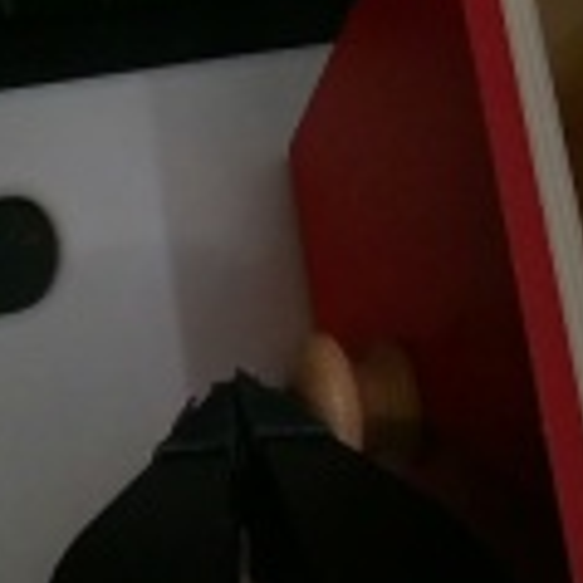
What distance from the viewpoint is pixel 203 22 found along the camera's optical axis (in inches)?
8.16

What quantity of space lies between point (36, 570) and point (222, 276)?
7.0 cm

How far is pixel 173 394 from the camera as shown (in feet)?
0.611

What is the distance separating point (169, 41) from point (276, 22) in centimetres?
3.0

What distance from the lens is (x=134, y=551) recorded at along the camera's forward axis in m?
0.085

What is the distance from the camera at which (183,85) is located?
20.2 cm

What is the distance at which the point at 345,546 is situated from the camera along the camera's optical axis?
8.7 cm

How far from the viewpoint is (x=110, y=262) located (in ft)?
0.619

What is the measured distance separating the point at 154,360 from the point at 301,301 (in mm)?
39

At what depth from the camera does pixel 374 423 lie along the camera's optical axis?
0.139 m

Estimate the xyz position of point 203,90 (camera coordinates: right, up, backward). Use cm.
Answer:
(-2.4, 4.0, -20.3)

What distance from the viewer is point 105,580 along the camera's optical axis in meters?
0.079

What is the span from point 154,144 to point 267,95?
3.2cm

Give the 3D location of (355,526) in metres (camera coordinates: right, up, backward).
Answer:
(0.007, -0.021, -0.090)

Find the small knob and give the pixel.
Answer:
(360, 399)
